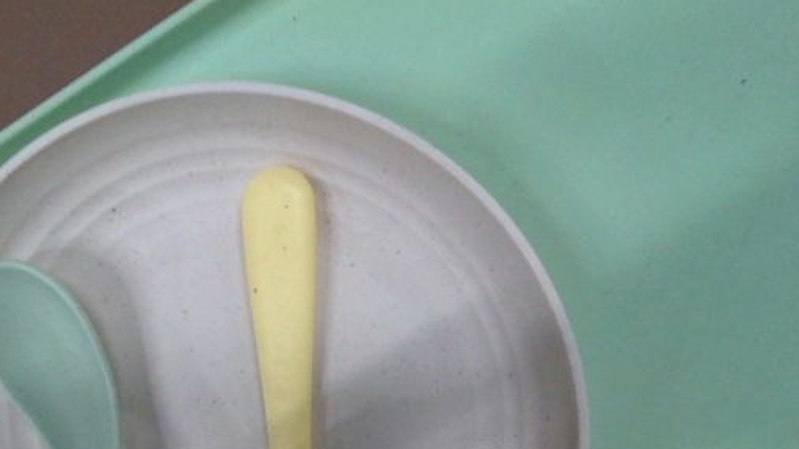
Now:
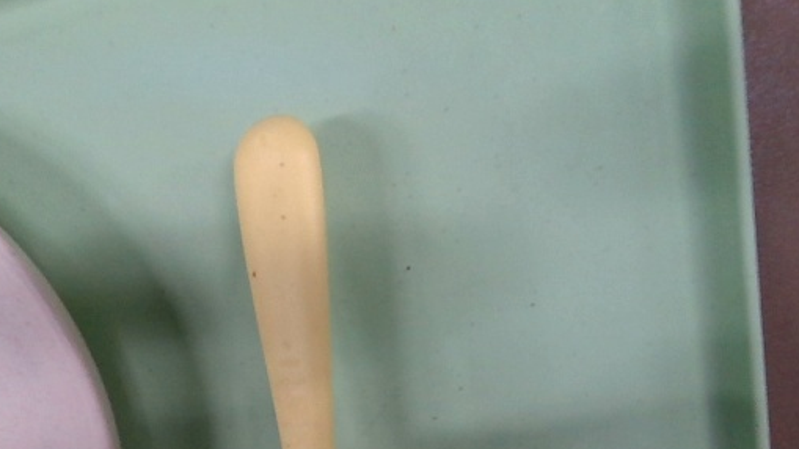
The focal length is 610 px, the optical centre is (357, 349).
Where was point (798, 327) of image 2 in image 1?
out of view
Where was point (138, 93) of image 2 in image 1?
[460, 4]
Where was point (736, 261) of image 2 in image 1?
out of view
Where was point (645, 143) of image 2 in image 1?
out of view
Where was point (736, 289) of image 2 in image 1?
out of view
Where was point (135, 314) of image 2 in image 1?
hidden
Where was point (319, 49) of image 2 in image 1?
out of view
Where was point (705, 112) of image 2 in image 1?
out of view
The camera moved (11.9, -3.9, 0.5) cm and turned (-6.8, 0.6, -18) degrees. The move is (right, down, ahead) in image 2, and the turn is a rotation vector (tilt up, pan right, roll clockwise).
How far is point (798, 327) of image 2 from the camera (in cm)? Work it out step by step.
Match in image 1: out of view, so can't triangulate
Depth by eye ~ 15.5 cm
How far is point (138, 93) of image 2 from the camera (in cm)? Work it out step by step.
Match in image 1: (460, 4)
Lens distortion: small
Corrected for the turn = (460, 4) rotated by (6.8, -0.6, 18) degrees = (582, -43)
Disparity in x = 582 - 138 = 444 px
Pixels from centre = 582 - 357 = 225 px
Depth = (focal length * move right - pixels from centre * move ahead) / disparity = (610 * 11.9 - 225 * 0.5) / 444 = (7259 - 112.5) / 444 = 7146.5 / 444 = 16.1 cm
